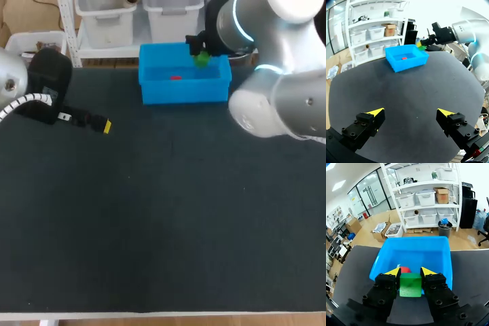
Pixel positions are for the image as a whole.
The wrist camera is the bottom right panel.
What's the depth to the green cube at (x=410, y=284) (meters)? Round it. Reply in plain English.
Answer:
The camera is 0.09m from the green cube at (x=410, y=284).
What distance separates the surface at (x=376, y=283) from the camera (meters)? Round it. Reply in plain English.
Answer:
The depth is 0.07m.
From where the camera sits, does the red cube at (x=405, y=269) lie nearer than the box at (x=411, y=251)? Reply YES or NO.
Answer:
YES
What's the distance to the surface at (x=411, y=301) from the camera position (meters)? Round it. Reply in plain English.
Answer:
Approximately 0.17m.
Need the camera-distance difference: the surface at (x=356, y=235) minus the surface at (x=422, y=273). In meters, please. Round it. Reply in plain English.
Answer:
Approximately 2.27m.
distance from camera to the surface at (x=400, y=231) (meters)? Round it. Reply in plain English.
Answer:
About 1.45m.
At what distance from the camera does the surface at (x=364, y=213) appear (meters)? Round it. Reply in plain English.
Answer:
3.21m from the camera.
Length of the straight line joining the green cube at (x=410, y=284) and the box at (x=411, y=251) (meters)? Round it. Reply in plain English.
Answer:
About 0.20m apart.
